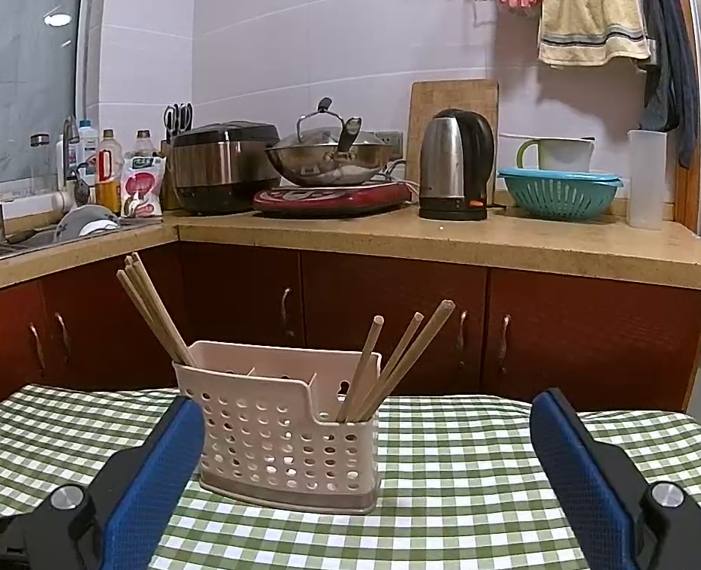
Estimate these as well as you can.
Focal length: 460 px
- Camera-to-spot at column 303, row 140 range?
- It's about 101.2 cm away.
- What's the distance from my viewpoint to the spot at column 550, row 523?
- Somewhere near 36.0 cm.
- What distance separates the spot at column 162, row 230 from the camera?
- Depth: 100.7 cm.
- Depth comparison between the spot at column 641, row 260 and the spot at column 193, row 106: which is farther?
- Looks like the spot at column 193, row 106.
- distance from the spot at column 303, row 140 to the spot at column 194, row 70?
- Roughly 98.5 cm.
